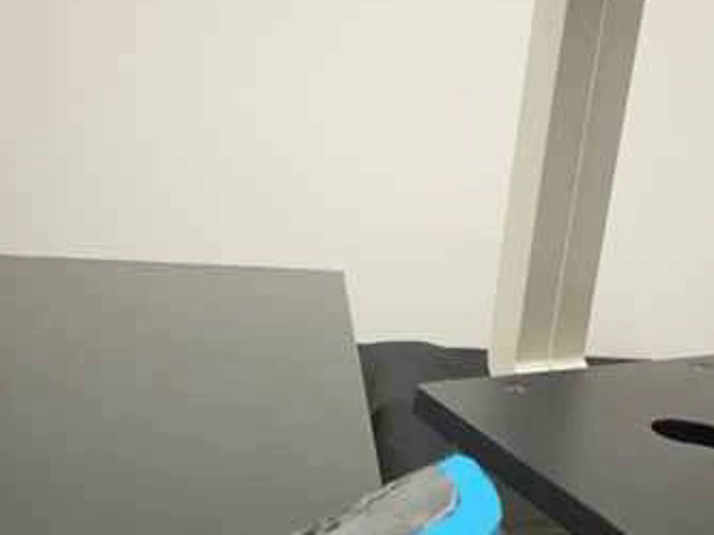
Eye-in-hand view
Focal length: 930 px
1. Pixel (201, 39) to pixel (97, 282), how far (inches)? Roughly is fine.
17 in
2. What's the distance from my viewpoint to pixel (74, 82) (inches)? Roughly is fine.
37 in
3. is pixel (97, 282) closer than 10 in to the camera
no
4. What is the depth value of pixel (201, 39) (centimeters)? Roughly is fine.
94 cm
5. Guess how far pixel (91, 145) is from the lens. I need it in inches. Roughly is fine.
38 in
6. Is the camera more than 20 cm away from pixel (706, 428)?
yes
